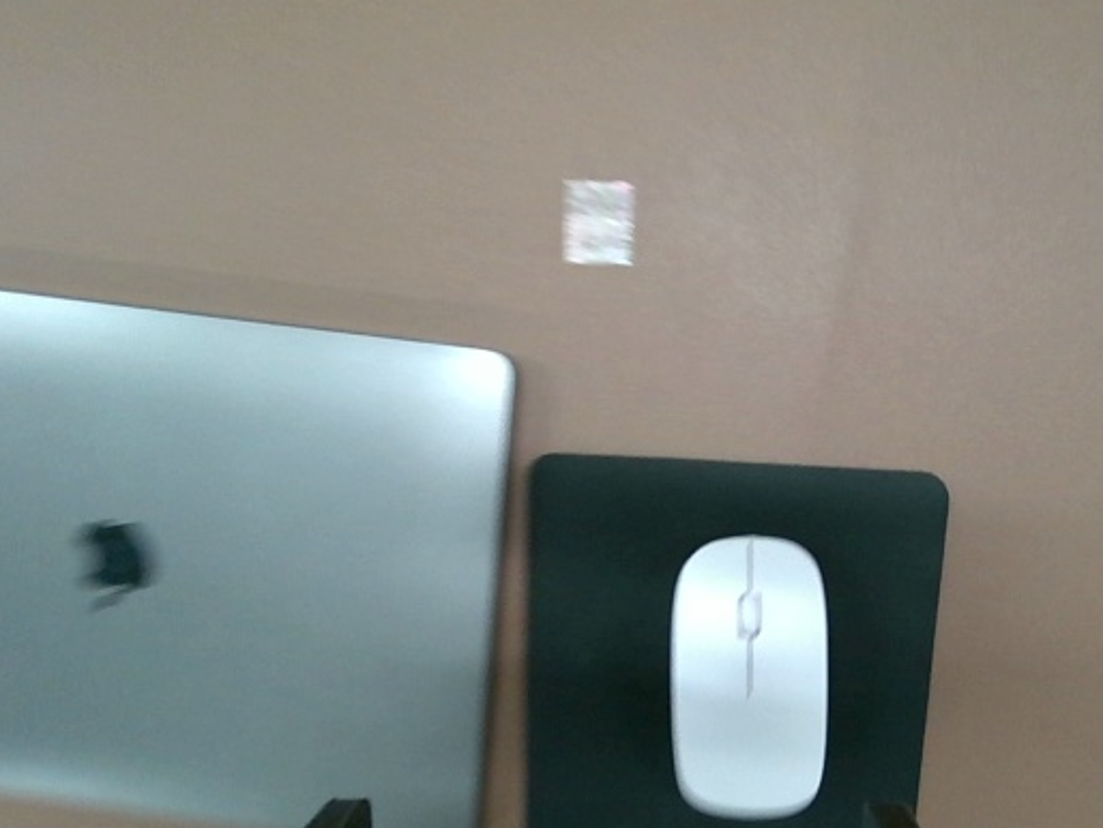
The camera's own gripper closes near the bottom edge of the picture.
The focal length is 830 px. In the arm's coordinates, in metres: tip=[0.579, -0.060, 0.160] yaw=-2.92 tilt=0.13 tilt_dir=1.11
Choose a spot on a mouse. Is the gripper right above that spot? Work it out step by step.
Mouse: at (747, 614)
Spot straight below the gripper: (679, 590)
Error right in the image ≈ 0.027 m
Error up in the image ≈ -0.009 m
Image right, in the arm's axes = (cos(yaw), sin(yaw)) = (cos(-2.92), sin(-2.92)) = (-0.976, -0.220)
Image up, in the arm's axes = (-sin(yaw), cos(yaw)) = (0.220, -0.976)
Move = error right × image right + error up × image up = 0.027 × (-0.976, -0.220) + (-0.009) × (0.220, -0.976) = (-0.028, 0.003) m
New position = tip + move = (0.579, -0.060) + (-0.028, 0.003) = (0.551, -0.057) m
Length of the move = √((-0.028)² + 0.003²) = 0.028 m
Lined up (within 0.02 m)? 0.028 ≥ 0.02, so no
